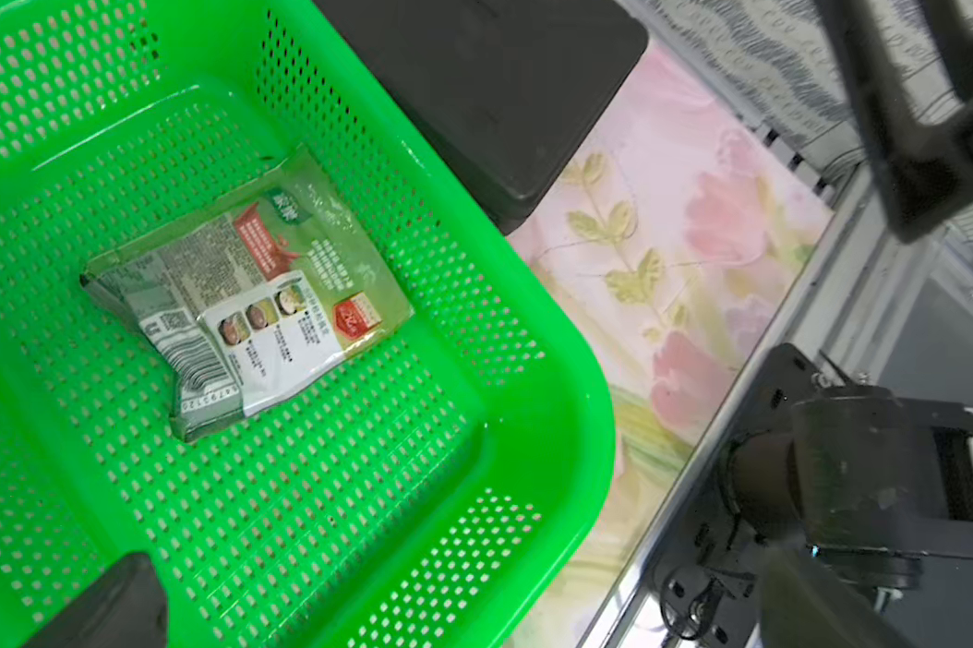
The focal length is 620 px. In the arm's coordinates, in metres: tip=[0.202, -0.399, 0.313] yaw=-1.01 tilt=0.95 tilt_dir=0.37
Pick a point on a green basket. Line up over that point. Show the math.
Green basket: pixel (359, 533)
Spot straight below the gripper: (334, 568)
Gap right in the picture ≈ 0.013 m
Gap up in the picture ≈ 0.017 m
Picture right, in the arm's axes = (cos(yaw), sin(yaw)) = (cos(-1.01), sin(-1.01)) = (0.532, -0.847)
Picture up, in the arm's axes = (-sin(yaw), cos(yaw)) = (0.847, 0.532)
Move = gap right * picture right + gap up * picture up = 0.013 * (0.532, -0.847) + 0.017 * (0.847, 0.532) = (0.021, -0.002) m
Target = tip + move = (0.202, -0.399) + (0.021, -0.002) = (0.223, -0.401) m
Length of the move = sqrt(0.021^2 + (-0.002)^2) = 0.021 m
Lined up already (within 0.02 m)? 0.021 >= 0.02, so no
